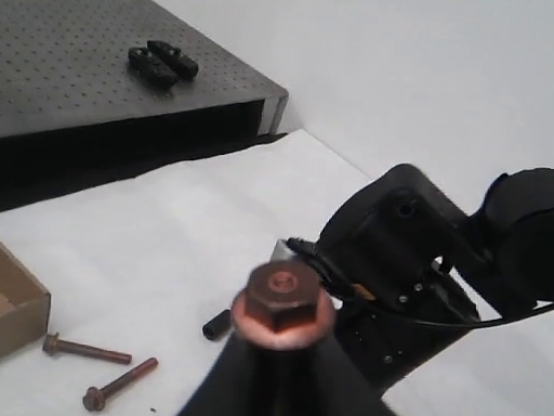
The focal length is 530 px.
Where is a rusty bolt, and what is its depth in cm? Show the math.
Pixel: (281, 290)
Endpoints: (245, 295), (318, 295)
Size in the image = 318 - 245 = 73 px
True size: about 1.3 cm
Distance = focal length * true size / size in the image = 530 * 1.3 / 73 = 9.4 cm
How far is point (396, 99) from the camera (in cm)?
83.5
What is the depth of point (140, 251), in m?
0.600
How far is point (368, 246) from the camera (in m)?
0.314
